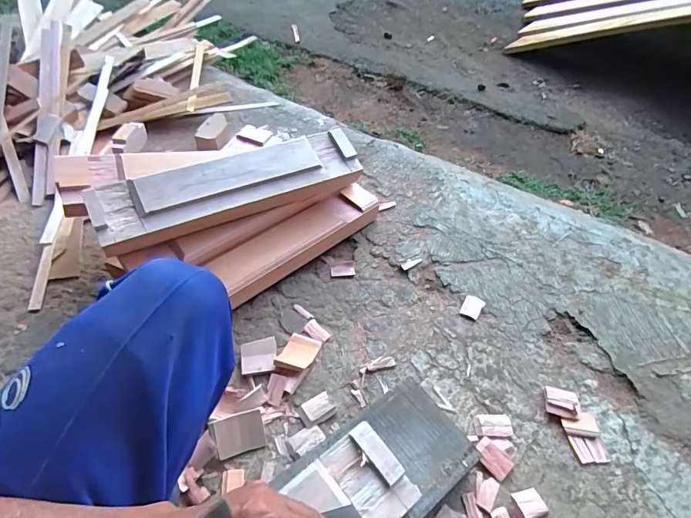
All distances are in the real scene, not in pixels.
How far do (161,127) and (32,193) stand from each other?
354 millimetres

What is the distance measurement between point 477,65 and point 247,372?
172.1 cm

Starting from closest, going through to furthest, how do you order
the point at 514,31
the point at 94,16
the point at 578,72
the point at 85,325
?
the point at 85,325 → the point at 94,16 → the point at 578,72 → the point at 514,31

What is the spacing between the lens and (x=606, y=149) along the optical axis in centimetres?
140.5

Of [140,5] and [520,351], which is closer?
[520,351]

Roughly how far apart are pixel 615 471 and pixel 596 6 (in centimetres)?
219.2

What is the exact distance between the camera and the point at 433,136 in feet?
4.61

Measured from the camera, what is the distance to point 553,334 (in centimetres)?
80.8

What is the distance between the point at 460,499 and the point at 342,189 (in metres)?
0.61

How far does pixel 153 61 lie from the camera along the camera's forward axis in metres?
1.25

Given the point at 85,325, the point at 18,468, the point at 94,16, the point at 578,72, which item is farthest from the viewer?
the point at 578,72

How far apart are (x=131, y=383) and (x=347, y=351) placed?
0.43 metres

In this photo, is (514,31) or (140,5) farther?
(514,31)

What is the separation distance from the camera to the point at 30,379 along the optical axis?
0.37 m

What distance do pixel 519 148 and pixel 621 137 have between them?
417 millimetres

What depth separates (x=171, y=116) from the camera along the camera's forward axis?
1.19 meters

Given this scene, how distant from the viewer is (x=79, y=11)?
1306 mm

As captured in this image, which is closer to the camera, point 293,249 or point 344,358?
point 344,358

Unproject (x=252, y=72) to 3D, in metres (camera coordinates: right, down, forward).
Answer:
(-0.348, -0.698, 1.636)

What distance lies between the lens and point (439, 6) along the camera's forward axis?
94.72 inches

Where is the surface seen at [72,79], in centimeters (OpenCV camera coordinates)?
(-70.9, -46.5, 113.2)

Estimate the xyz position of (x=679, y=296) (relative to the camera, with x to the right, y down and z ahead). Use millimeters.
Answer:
(664, 75, 869)

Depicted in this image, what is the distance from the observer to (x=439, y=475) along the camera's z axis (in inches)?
22.69
